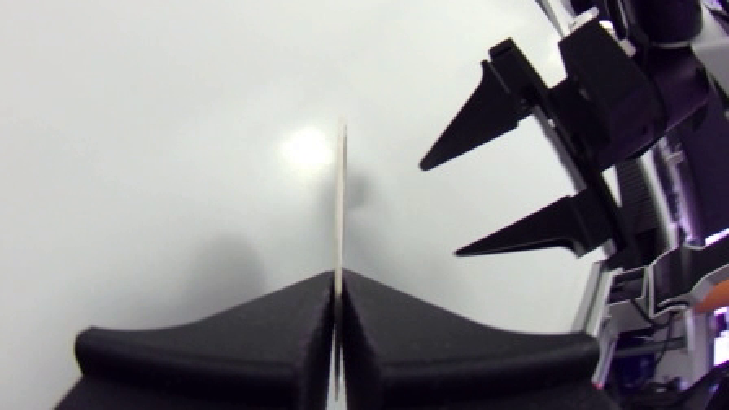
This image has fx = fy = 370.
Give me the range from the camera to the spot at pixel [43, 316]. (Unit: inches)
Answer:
5.2 inches.
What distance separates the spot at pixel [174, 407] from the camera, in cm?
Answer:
4.3 centimeters.
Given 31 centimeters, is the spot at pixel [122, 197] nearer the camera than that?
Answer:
Yes.
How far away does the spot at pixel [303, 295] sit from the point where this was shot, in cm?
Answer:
9.8 centimeters.
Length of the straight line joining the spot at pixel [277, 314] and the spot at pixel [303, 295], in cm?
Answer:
2.0 centimeters.
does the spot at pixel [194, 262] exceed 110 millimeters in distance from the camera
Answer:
Yes.
